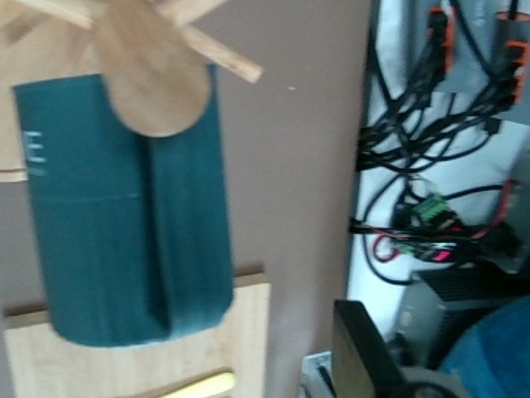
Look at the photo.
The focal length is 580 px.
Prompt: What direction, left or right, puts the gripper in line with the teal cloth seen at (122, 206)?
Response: left

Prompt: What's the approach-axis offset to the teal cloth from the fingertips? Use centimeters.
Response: 2.4 cm

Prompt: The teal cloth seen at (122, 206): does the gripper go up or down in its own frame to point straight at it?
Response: up

